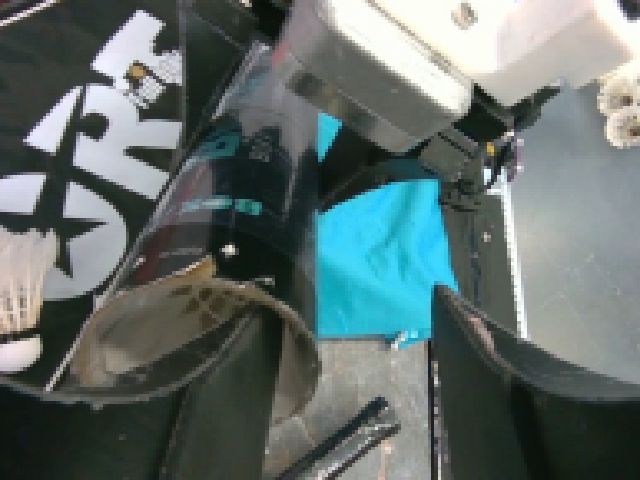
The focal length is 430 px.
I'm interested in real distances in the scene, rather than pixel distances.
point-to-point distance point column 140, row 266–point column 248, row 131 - 3 in
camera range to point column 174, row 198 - 6 in
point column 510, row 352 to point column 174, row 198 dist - 4 in
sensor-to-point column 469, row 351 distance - 4 in
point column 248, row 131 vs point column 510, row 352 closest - point column 510, row 352
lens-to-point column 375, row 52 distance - 3 in
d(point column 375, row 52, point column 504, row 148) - 21 in
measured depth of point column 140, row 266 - 5 in
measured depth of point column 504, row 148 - 22 in
